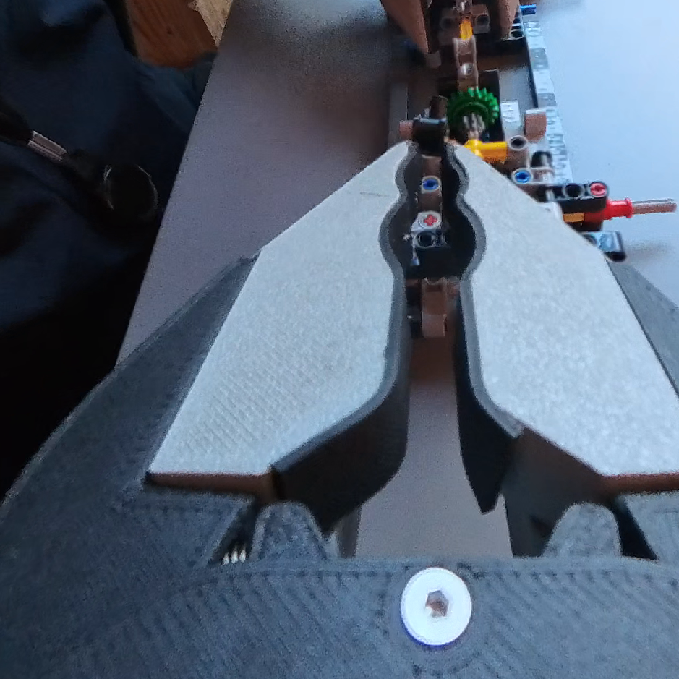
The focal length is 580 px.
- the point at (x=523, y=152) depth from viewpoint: 7.5in
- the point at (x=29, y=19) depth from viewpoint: 10.6in
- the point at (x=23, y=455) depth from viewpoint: 12.0in
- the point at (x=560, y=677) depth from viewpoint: 2.0in
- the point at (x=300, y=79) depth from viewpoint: 11.0in
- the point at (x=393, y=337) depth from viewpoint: 3.3in
